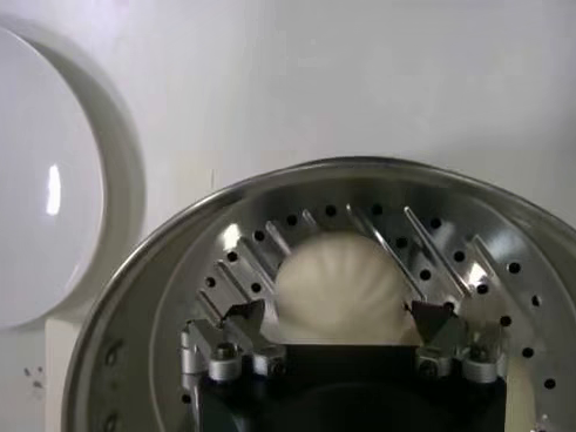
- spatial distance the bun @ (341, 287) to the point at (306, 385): 6.5 centimetres
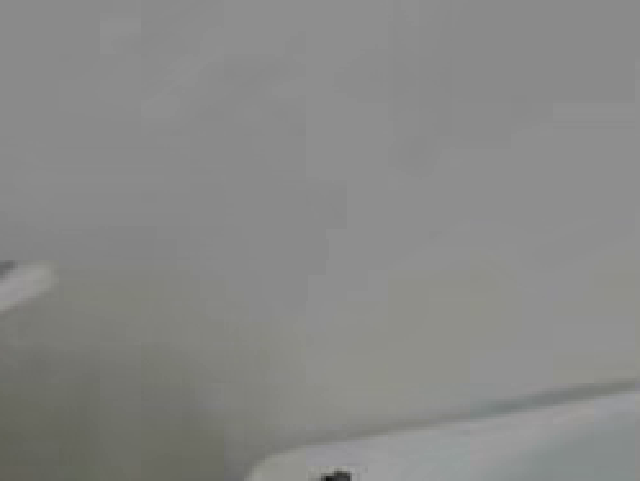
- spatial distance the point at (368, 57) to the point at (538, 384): 30.0 centimetres
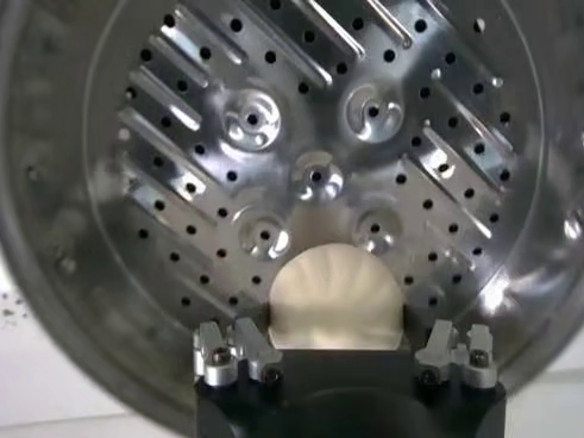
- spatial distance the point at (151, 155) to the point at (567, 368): 52.0 centimetres
